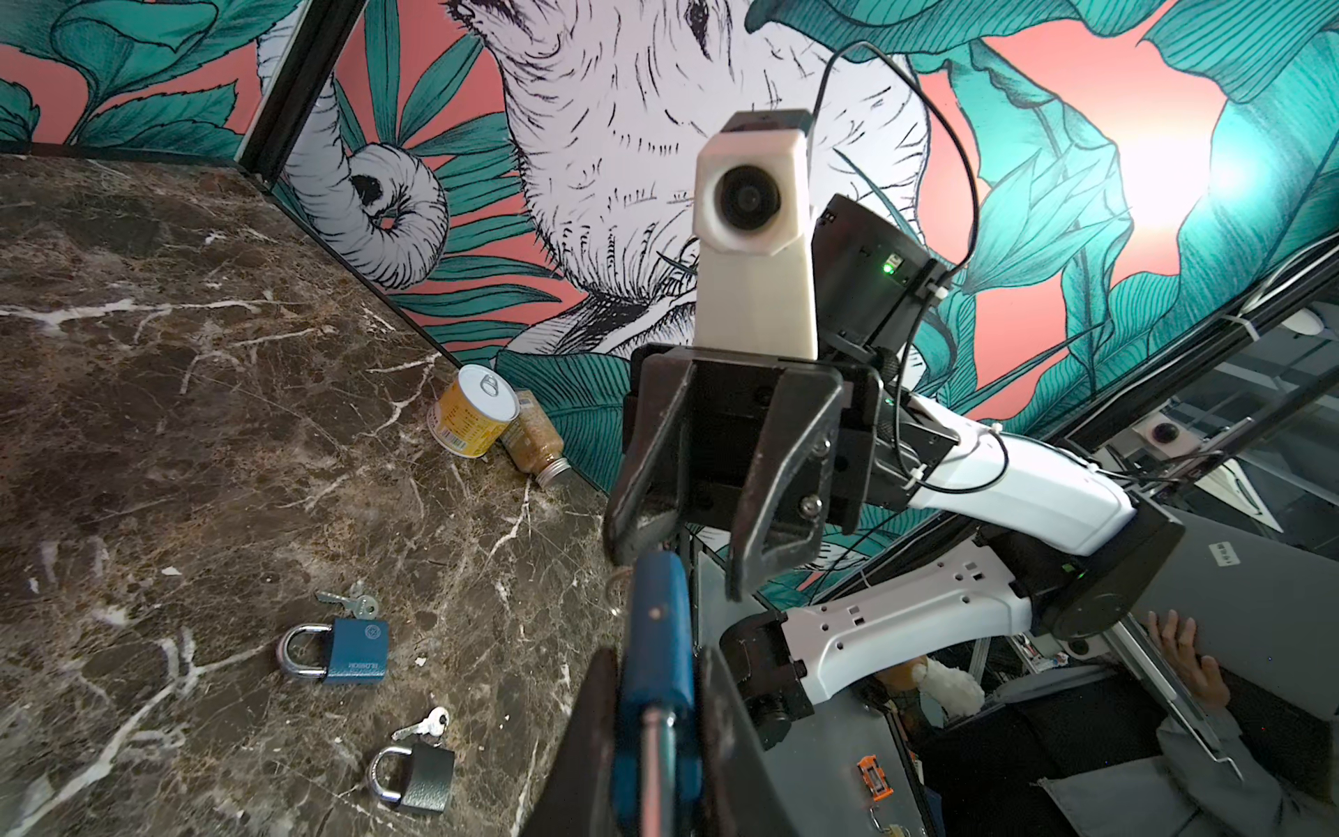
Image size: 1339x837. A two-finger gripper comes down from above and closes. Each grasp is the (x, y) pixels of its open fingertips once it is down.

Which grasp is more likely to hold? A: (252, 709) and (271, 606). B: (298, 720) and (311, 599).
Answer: B

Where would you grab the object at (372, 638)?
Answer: [[324, 705], [336, 610]]

